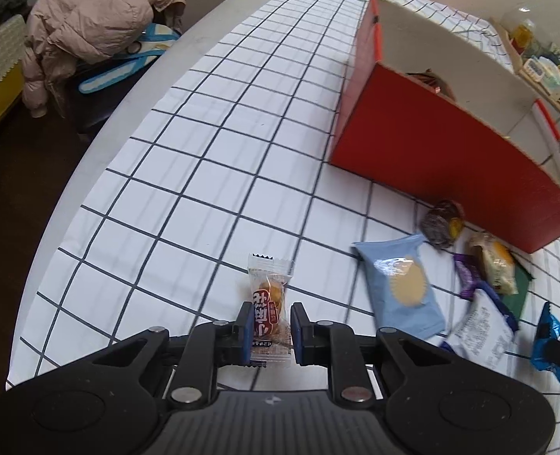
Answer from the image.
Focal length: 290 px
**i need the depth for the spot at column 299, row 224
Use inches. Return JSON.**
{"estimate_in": 8.4}

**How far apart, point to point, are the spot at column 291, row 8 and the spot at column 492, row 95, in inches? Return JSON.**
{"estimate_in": 14.2}

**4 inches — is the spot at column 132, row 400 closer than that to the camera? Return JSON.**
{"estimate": true}

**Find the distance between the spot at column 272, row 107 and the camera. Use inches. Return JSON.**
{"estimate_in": 10.5}

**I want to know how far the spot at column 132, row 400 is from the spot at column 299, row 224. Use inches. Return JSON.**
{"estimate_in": 6.9}

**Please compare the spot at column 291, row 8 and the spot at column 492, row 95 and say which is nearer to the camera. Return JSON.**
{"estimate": "spot at column 492, row 95"}

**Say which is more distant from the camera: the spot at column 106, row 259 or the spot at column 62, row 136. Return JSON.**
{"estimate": "spot at column 62, row 136"}

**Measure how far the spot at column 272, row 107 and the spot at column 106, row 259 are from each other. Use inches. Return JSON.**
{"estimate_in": 7.9}

